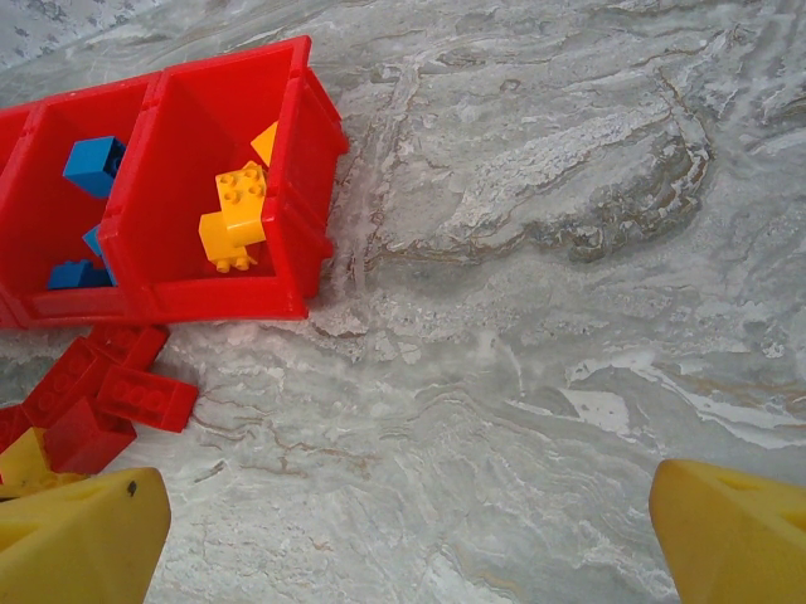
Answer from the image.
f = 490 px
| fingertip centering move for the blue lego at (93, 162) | left by 23.0 centimetres / up by 1.2 centimetres |
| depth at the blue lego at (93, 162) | 36.0 centimetres |
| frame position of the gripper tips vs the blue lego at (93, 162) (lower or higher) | lower |
